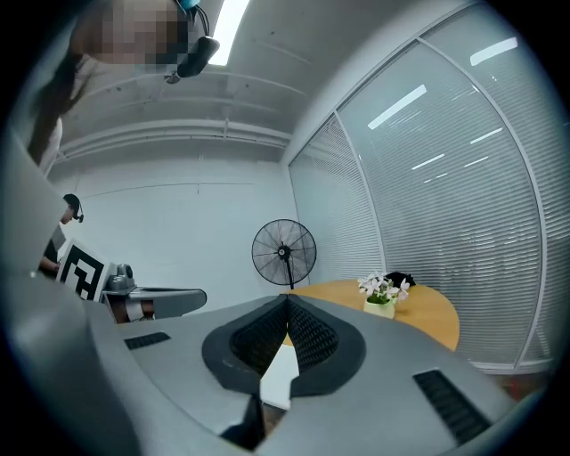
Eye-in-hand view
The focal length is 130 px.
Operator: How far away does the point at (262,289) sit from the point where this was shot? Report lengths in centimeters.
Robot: 176.4 centimeters
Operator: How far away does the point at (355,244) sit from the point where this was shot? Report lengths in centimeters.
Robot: 113.2 centimeters
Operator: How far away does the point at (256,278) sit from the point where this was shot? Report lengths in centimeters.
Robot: 176.5 centimeters
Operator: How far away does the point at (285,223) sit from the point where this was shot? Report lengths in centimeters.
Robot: 161.0 centimeters
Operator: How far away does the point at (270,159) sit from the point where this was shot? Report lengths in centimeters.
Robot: 230.6 centimeters
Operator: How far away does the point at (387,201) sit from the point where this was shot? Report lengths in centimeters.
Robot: 85.1 centimeters
